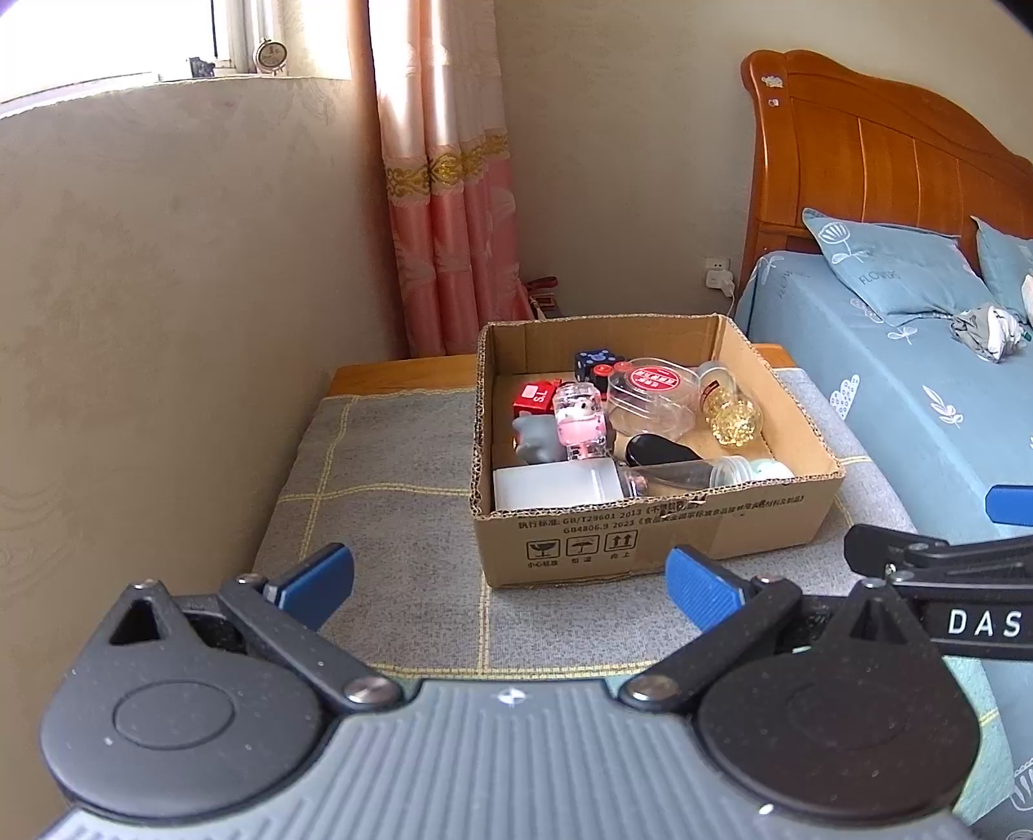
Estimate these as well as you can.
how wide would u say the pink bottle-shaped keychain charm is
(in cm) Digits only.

3.4

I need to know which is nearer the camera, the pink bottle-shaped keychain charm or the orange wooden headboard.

pink bottle-shaped keychain charm

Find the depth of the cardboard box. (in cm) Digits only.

28.6

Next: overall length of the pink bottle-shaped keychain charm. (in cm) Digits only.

5.2

